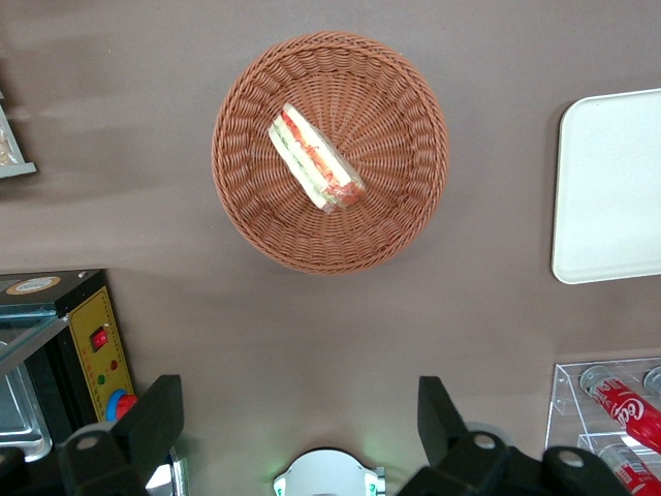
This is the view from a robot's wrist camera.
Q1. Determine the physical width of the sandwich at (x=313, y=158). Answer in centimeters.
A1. Probably around 5.4 centimeters.

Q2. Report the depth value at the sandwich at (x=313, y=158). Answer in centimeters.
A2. It's roughly 45.0 centimeters from the lens.

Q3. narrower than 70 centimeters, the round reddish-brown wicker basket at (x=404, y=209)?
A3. Yes.

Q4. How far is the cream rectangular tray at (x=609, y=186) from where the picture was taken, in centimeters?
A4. Estimated at 56.0 centimeters.

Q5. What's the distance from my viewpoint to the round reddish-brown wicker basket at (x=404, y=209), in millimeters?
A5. It's about 541 millimeters away.

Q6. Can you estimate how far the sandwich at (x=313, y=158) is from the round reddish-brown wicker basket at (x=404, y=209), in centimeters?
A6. It comes to 15.6 centimeters.

